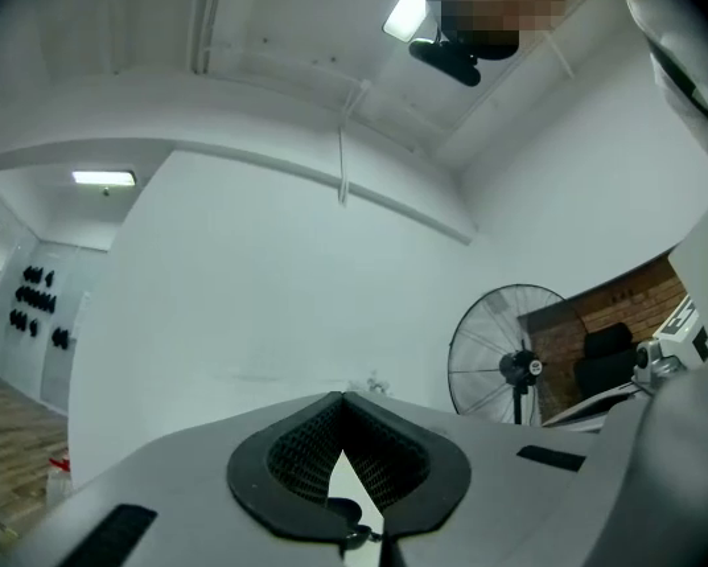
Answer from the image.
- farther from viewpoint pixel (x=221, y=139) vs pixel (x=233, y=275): pixel (x=221, y=139)
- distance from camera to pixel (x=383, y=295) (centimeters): 99
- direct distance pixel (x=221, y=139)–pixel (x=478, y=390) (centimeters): 191
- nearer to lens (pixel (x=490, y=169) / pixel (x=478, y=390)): pixel (x=478, y=390)
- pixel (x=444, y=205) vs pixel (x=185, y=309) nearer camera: pixel (x=185, y=309)
